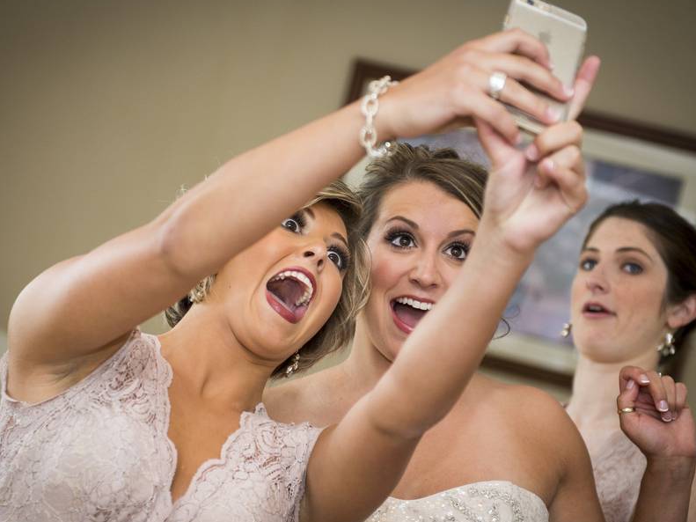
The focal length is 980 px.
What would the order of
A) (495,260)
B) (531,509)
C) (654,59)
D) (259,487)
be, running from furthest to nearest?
(654,59) → (531,509) → (259,487) → (495,260)

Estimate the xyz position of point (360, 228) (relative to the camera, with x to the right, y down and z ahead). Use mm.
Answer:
(26, -69, 2073)

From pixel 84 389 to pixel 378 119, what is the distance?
646 mm

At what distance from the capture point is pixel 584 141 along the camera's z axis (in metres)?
3.78

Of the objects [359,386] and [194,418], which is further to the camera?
[359,386]

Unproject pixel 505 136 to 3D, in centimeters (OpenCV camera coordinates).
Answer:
(18, -14, 110)

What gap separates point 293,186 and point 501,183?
0.24 m

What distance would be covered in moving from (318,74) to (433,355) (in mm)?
2916

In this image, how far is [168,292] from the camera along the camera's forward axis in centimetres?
125

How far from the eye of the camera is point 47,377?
1460 millimetres

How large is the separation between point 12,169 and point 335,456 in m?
2.98

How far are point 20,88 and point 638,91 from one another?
2511 mm

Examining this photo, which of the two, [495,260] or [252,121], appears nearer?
[495,260]

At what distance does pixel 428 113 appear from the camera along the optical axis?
1.11m

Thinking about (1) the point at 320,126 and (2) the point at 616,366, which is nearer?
(1) the point at 320,126

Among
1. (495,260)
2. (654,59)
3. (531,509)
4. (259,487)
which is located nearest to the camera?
(495,260)

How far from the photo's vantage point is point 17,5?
4.02 meters

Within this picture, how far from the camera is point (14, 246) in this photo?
398 centimetres

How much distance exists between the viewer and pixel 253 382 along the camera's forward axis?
1683 mm

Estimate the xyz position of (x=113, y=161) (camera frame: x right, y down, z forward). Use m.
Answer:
(-0.96, -0.41, 3.99)

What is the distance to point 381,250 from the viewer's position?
2.02 meters

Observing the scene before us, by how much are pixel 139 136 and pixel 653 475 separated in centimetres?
270

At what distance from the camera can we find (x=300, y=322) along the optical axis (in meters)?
1.64
